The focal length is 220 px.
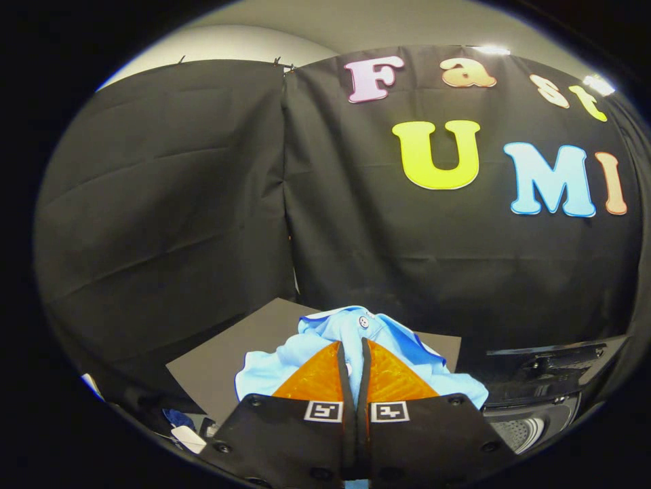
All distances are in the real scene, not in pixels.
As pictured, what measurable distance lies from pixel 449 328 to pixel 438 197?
2.006 ft

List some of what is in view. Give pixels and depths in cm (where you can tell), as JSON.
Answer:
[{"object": "cloth wall", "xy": [190, 204], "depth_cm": 63.1}, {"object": "bunched shirt", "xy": [353, 333]}, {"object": "washing machine", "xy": [529, 414]}, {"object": "flat board", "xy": [224, 353], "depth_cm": 29.5}]

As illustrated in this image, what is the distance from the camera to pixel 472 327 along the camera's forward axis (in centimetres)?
69.6

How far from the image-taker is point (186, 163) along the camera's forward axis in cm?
58.8

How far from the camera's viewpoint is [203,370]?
25.2 centimetres

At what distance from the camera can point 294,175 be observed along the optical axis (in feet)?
2.801

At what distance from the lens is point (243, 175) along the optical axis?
0.749 m

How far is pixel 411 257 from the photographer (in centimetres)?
78.4

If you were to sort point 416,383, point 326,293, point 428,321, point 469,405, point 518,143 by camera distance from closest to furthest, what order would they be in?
point 469,405, point 416,383, point 518,143, point 428,321, point 326,293

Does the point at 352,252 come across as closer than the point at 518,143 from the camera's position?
No

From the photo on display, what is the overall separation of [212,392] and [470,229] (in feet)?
2.784

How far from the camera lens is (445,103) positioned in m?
0.576

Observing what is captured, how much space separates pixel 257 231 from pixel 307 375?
30.63 inches

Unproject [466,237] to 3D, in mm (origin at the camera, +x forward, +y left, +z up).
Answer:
(660, -484, 34)

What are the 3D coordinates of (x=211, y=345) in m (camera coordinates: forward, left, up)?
(0.314, 0.209, -0.195)

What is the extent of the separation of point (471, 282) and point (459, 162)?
19.83 inches

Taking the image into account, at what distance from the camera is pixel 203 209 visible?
26.23 inches

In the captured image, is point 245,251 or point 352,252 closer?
point 245,251
